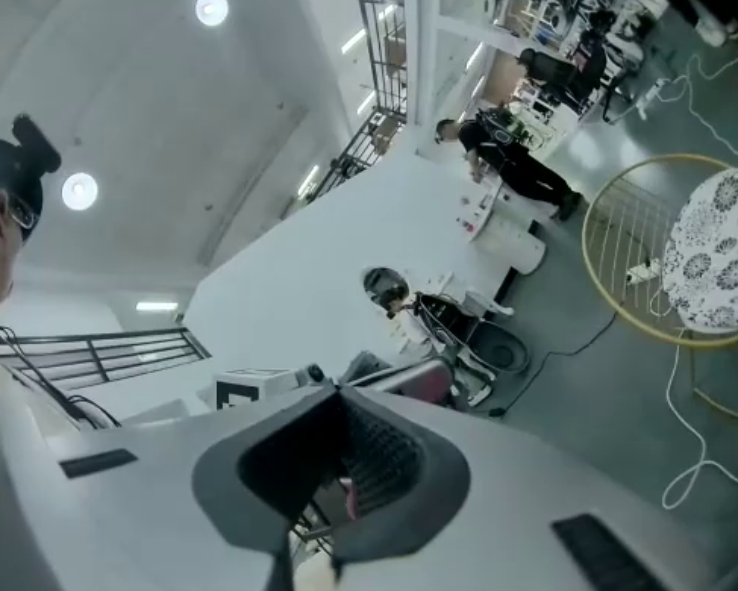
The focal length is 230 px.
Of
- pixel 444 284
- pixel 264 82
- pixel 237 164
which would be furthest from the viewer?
pixel 237 164

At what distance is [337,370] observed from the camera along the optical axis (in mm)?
2590

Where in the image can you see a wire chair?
[716,255]

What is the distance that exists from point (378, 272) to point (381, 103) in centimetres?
426.1

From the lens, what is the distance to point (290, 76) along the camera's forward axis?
128.07 inches

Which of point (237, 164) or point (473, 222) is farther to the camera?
point (237, 164)

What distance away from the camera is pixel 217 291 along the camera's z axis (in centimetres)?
295.7

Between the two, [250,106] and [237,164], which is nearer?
[250,106]

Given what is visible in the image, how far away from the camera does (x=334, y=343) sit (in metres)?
2.643

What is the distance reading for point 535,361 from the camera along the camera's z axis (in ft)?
4.908

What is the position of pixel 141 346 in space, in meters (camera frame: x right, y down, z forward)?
(-3.154, 0.800, 2.307)

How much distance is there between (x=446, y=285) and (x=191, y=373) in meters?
3.272

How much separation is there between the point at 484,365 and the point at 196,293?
12.784 feet

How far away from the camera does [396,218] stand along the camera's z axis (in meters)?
2.732

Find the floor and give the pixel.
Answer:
(591, 384)

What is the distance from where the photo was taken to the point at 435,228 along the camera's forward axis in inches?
103.90

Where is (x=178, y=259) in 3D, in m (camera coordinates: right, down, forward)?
(-4.234, -0.734, 4.044)

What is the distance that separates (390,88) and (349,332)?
4.810 metres

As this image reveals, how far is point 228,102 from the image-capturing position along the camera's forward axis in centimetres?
280.0
